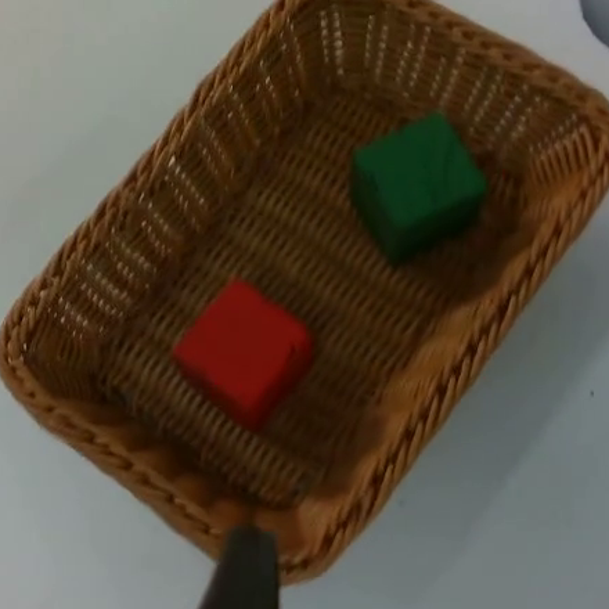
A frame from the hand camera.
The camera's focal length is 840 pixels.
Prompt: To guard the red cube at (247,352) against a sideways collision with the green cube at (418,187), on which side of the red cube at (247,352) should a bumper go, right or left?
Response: Right.

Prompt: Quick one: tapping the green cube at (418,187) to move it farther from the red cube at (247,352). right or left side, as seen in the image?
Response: Left.

